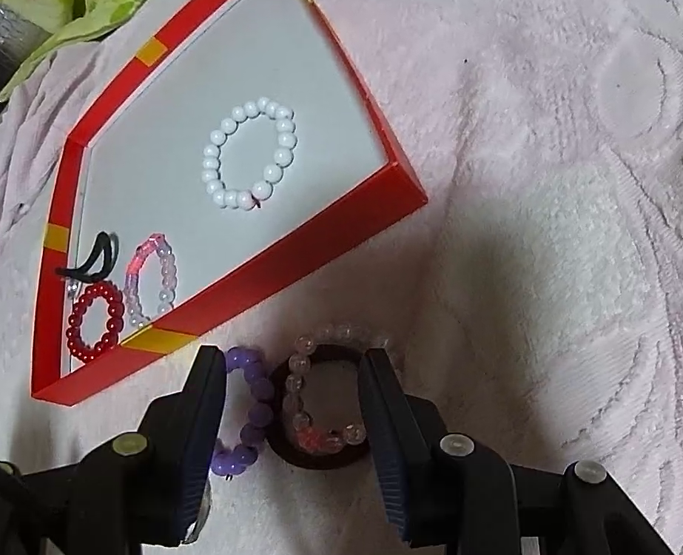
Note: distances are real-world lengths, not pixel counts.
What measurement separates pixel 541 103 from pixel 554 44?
0.03m

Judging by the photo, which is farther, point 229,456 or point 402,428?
point 229,456

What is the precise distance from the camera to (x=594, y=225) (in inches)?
5.24

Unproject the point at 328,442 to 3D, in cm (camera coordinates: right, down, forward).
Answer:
(-0.3, 5.6, 14.6)

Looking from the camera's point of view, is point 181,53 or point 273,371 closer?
point 273,371

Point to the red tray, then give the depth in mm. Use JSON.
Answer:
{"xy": [250, 292], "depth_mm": 188}

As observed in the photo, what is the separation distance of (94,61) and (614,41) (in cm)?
63.3

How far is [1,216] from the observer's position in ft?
1.85

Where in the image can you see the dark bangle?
(317,411)

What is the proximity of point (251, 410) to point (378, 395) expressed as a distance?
0.294ft

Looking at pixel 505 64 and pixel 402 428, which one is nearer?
pixel 402 428

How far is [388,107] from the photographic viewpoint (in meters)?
0.20

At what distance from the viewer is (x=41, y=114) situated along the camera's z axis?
486mm

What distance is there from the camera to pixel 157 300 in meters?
0.24

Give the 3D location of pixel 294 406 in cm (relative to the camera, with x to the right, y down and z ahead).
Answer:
(-1.6, 4.7, 16.1)

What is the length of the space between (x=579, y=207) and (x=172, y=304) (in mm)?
195

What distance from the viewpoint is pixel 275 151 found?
220mm

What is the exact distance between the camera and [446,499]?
0.07 metres

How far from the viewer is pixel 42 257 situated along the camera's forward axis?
296 millimetres
